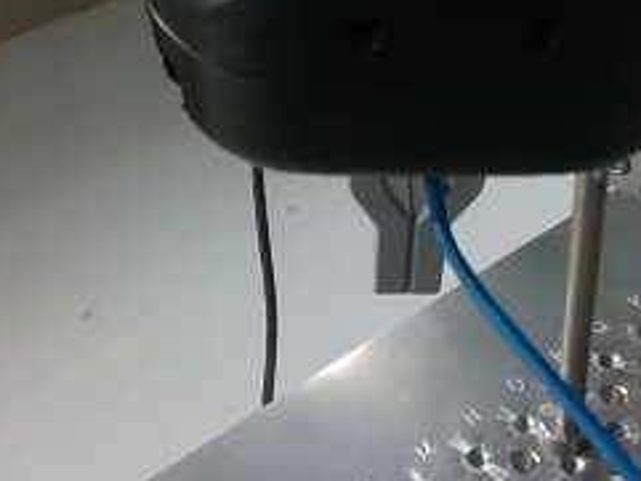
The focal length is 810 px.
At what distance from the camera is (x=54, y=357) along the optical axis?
50.98 inches

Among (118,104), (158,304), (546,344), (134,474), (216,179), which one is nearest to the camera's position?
(546,344)

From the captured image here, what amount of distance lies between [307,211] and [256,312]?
252 mm

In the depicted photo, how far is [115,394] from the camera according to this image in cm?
121.7

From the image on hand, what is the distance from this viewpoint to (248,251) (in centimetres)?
141.8

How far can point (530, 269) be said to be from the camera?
1.023 ft

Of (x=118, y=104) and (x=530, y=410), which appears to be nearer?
(x=530, y=410)

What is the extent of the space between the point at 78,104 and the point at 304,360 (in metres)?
1.011

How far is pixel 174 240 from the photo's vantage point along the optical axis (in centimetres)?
147.0

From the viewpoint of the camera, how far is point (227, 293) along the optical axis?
134.4cm

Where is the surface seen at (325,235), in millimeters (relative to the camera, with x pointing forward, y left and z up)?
(1416, -9, 9)

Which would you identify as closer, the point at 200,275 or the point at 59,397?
the point at 59,397

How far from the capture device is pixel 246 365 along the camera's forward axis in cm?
122.3

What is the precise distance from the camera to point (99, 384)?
48.81 inches

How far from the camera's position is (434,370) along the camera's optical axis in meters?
0.280

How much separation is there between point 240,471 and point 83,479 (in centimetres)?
94.0

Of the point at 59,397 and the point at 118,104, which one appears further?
the point at 118,104

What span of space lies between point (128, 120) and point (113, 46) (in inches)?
15.61

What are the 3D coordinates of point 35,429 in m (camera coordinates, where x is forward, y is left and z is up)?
(1.194, 0.412, -0.274)

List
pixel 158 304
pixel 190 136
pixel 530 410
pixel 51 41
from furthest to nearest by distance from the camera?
pixel 51 41 > pixel 190 136 > pixel 158 304 > pixel 530 410

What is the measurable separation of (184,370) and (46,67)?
115.8 centimetres

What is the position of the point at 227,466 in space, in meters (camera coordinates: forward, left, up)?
(0.262, 0.030, -0.073)

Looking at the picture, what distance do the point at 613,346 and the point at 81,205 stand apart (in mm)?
1436
